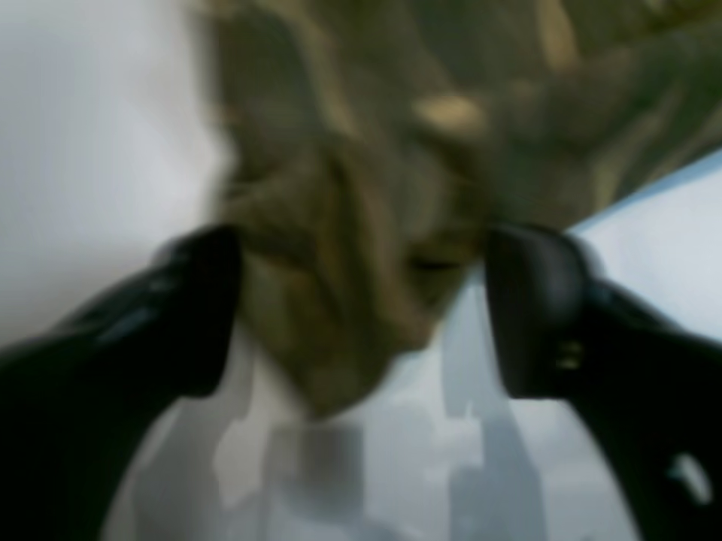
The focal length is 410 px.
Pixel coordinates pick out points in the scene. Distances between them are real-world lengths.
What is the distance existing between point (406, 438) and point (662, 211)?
110 millimetres

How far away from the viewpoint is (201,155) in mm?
140

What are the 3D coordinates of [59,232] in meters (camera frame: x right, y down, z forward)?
(-0.110, -0.014, 0.151)

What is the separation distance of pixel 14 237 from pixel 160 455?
0.324 ft

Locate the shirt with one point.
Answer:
(364, 187)

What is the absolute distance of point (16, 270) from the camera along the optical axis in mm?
156

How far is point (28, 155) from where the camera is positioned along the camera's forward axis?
153mm

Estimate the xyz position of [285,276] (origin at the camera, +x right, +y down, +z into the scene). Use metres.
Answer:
(-0.022, 0.002, 0.121)

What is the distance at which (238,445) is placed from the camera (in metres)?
0.138

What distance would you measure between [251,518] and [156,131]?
13.6 cm

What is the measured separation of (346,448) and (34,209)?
5.62 inches

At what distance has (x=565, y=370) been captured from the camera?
0.074 metres

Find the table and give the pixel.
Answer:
(710, 226)

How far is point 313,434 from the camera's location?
0.133m

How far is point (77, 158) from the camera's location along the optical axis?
0.489ft

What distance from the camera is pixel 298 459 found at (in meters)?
0.134
